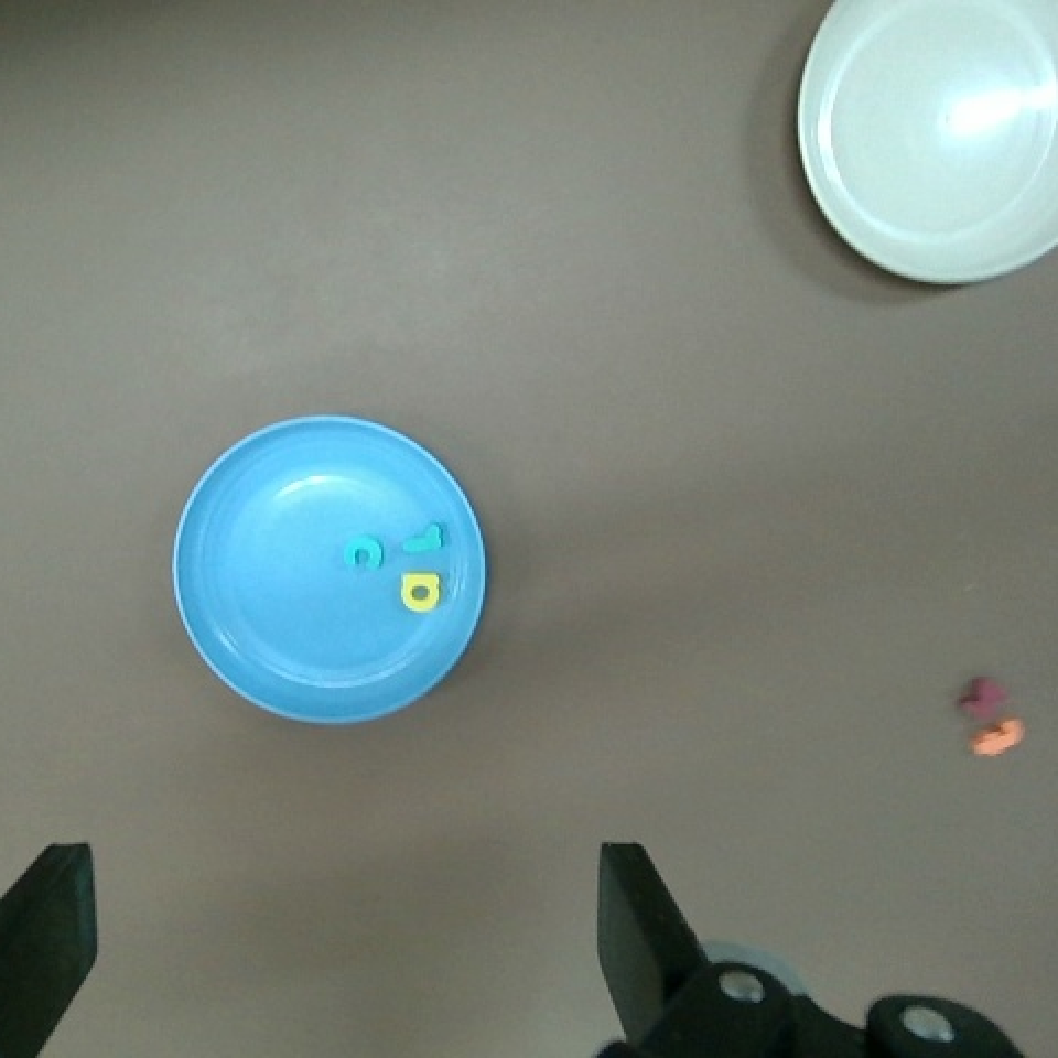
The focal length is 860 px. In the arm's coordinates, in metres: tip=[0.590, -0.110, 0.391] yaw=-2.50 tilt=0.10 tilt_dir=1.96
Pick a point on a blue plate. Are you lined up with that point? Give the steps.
Blue plate: at (270, 620)
Spot straight below the gripper: (403, 519)
Offset right in the picture ≈ -0.090 m
Offset up in the picture ≈ -0.065 m
Picture right, in the arm's axes = (cos(yaw), sin(yaw)) = (cos(-2.50), sin(-2.50)) = (-0.801, -0.598)
Picture up, in the arm's axes = (-sin(yaw), cos(yaw)) = (0.598, -0.801)
Move = offset right × picture right + offset up × picture up = -0.090 × (-0.801, -0.598) + (-0.065) × (0.598, -0.801) = (0.033, 0.106) m
New position = tip + move = (0.590, -0.110) + (0.033, 0.106) = (0.623, -0.004) m
Distance to move = √(0.033² + 0.106²) = 0.111 m
Lined up (within 0.02 m)? 0.111 ≥ 0.02, so no
